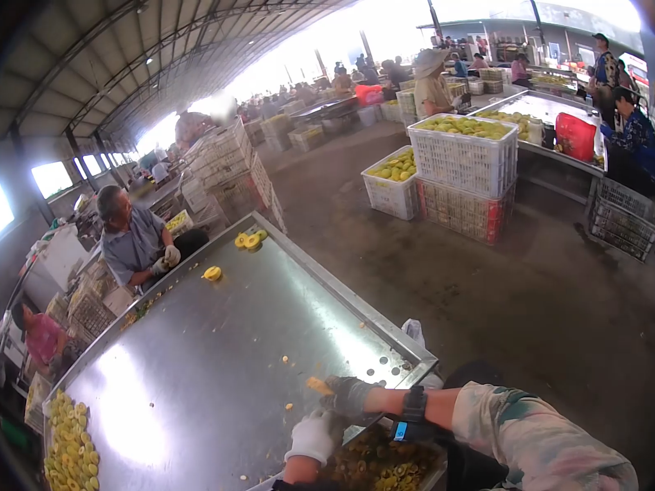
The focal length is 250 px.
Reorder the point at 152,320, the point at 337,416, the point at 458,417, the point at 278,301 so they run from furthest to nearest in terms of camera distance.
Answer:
the point at 152,320
the point at 278,301
the point at 337,416
the point at 458,417

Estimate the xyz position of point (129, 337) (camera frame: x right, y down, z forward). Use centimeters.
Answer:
(-90.3, 40.1, 81.5)

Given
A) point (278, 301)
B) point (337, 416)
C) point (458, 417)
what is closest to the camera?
point (458, 417)

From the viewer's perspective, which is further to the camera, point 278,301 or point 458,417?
point 278,301

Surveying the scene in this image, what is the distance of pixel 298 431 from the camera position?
14.09 inches

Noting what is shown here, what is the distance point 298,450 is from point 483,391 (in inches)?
12.37

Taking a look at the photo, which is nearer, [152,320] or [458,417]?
[458,417]

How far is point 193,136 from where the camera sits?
7.305 feet

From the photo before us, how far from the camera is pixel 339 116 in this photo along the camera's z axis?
286.6 cm

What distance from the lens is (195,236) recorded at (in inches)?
49.37

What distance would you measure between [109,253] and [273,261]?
0.950 meters

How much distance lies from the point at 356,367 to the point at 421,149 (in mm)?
1012

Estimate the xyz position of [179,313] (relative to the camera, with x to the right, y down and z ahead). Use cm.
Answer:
(-58.5, 26.3, 84.1)

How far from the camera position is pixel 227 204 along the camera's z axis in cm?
141.0

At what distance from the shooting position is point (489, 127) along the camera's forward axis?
2.756ft

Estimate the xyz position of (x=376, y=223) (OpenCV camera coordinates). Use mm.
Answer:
(308, -140, 1559)

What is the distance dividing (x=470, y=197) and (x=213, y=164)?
1329 millimetres

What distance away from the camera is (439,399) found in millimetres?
311

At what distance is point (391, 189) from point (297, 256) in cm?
79.0

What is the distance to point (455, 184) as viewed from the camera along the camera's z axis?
1.060 meters

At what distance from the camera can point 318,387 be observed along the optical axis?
416 mm

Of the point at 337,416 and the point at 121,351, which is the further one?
the point at 121,351

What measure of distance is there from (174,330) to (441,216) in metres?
1.357
